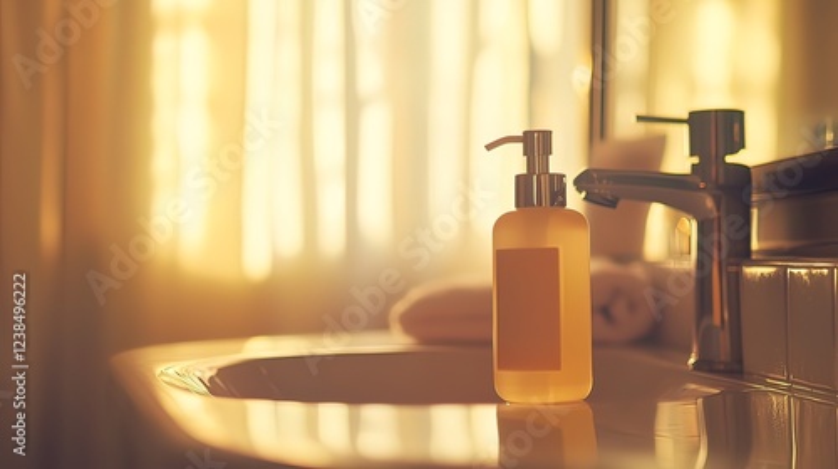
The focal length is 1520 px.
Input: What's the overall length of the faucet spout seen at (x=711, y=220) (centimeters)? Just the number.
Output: 18.8
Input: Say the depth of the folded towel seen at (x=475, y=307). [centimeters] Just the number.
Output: 135.4
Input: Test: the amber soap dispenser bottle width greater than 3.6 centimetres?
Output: yep
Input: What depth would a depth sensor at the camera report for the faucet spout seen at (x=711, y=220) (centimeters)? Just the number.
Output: 112.2
